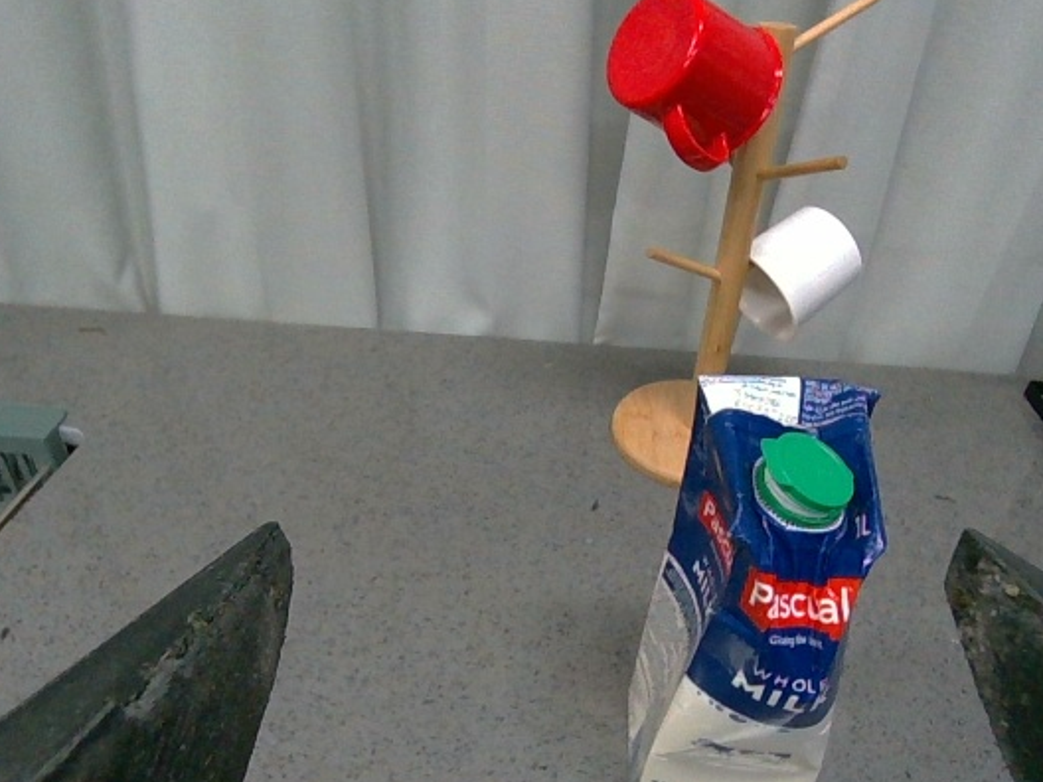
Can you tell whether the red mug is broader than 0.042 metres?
Yes.
